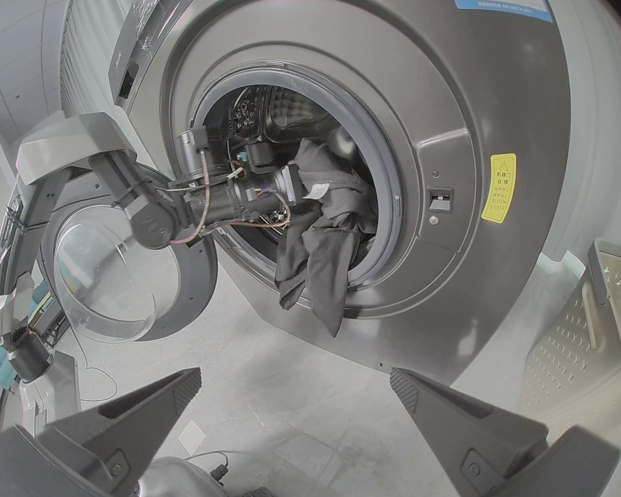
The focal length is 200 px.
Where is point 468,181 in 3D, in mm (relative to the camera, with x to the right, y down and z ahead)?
(121, -52, 132)

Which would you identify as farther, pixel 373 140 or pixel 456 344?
pixel 456 344

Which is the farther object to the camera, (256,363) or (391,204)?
(256,363)

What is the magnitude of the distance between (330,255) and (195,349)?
74.1cm

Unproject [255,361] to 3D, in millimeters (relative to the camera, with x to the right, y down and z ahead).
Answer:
(-175, 364, 578)

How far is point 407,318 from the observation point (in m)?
0.268

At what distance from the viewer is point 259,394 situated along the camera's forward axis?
0.483 meters

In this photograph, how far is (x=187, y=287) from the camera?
0.397 metres

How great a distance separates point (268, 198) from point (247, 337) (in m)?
0.591

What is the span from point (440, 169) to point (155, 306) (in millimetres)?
452

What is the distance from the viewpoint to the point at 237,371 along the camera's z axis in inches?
22.04

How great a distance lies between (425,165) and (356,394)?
511 mm

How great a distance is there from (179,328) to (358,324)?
0.438 m

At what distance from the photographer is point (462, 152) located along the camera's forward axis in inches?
4.82

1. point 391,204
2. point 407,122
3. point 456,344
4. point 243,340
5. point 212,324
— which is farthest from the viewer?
point 212,324

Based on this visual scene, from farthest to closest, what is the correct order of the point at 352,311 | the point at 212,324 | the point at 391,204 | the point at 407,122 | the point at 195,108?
the point at 212,324 → the point at 352,311 → the point at 195,108 → the point at 391,204 → the point at 407,122

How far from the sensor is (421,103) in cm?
11.9

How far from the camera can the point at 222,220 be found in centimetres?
23.1

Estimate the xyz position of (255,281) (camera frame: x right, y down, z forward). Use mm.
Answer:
(-132, 78, 472)

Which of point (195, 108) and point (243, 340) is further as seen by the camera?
point (243, 340)

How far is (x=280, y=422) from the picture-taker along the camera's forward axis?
1.345 feet

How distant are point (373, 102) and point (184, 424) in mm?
855

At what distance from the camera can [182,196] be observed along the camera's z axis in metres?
0.209
